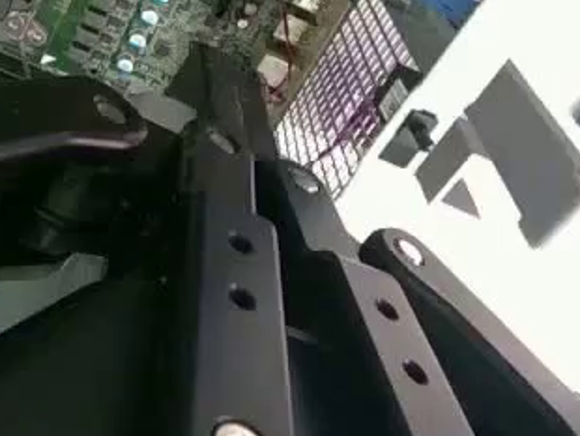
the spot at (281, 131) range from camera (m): 0.338
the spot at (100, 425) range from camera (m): 0.069
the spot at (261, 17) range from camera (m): 0.348
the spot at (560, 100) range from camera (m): 0.414
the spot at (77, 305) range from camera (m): 0.081
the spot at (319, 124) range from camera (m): 0.294
